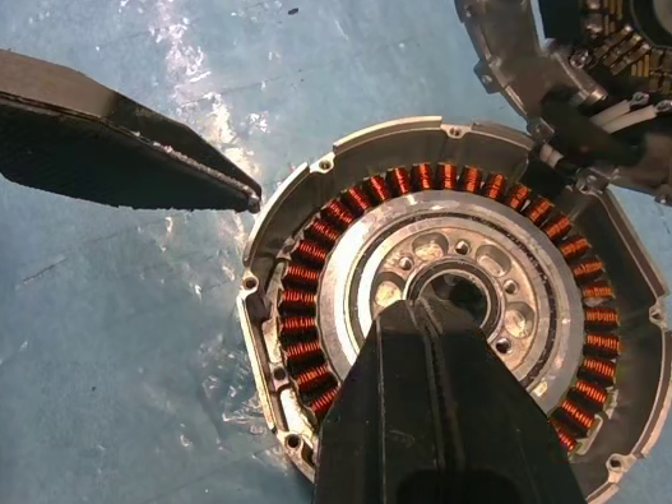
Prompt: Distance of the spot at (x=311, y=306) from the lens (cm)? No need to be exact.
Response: 12

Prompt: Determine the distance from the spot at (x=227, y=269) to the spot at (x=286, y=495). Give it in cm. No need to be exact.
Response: 6

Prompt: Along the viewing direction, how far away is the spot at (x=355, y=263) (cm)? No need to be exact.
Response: 12

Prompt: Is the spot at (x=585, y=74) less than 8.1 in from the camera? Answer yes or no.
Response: yes

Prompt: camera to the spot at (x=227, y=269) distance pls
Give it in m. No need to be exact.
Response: 0.14

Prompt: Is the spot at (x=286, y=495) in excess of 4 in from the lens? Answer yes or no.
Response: yes

